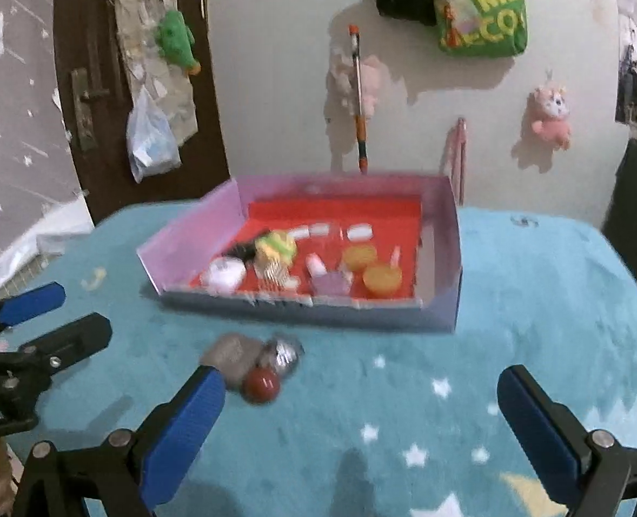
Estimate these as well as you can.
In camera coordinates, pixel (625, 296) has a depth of 24 centimeters.
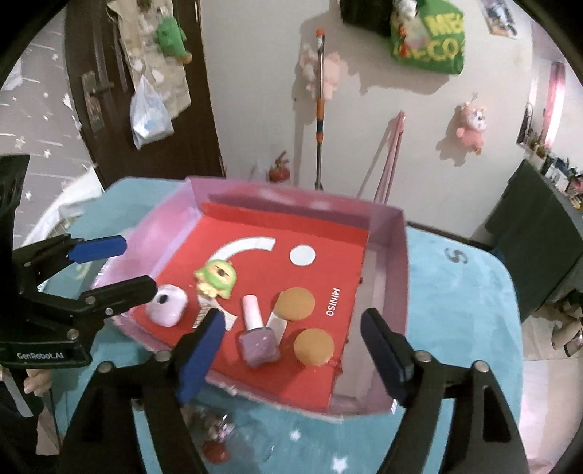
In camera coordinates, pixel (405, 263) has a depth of 20 centimeters.
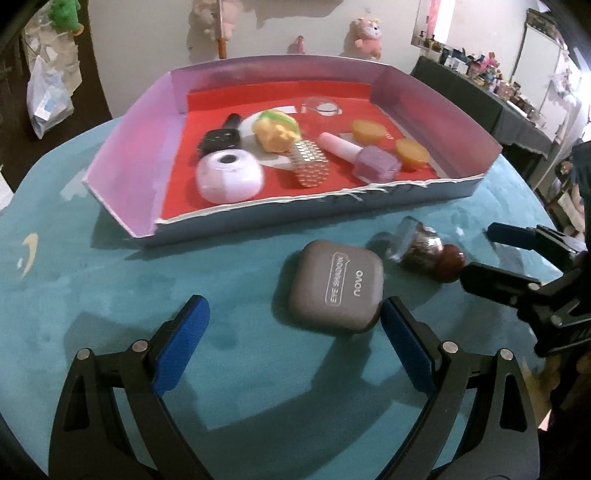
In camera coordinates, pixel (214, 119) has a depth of 23 centimeters.
